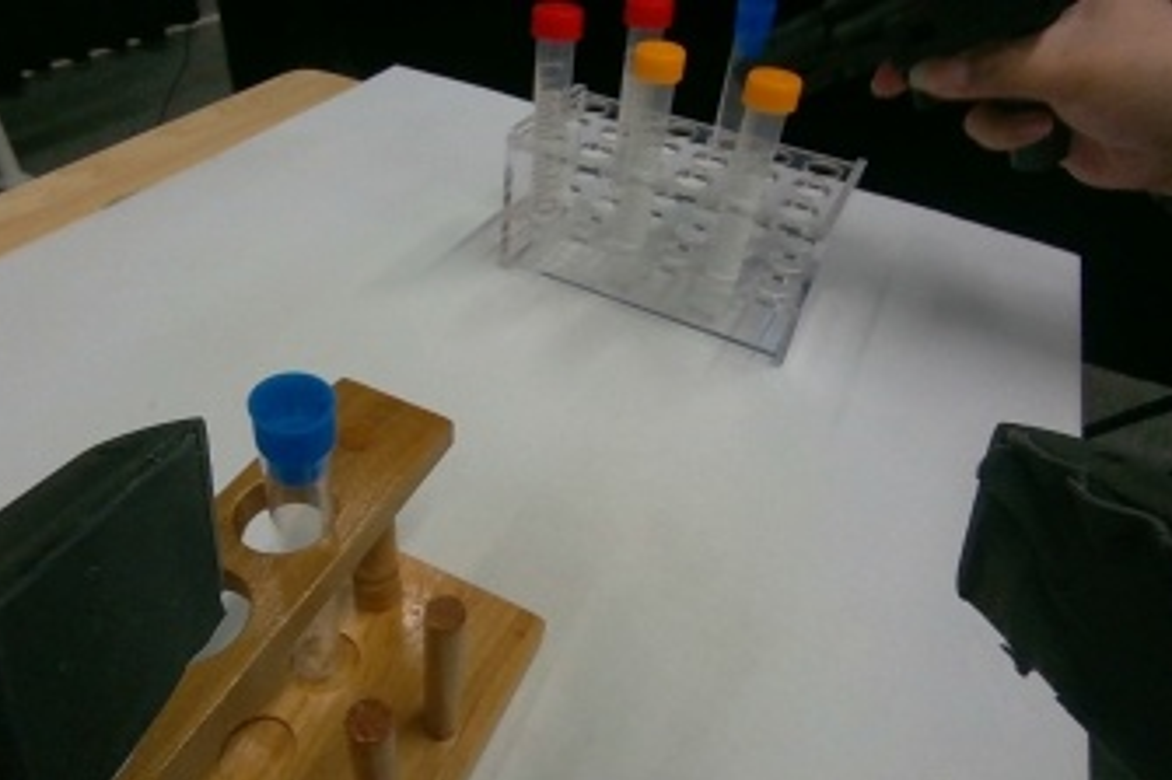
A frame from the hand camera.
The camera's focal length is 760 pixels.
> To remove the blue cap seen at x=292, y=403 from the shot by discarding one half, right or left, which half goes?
left
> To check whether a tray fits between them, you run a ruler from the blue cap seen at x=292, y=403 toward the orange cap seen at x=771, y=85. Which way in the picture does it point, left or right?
right
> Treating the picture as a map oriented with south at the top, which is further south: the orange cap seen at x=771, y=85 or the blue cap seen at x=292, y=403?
the orange cap
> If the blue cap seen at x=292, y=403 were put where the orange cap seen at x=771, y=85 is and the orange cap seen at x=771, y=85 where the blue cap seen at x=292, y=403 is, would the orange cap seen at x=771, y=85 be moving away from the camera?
no
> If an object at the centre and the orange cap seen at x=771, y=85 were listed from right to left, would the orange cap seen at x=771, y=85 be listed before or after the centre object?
before
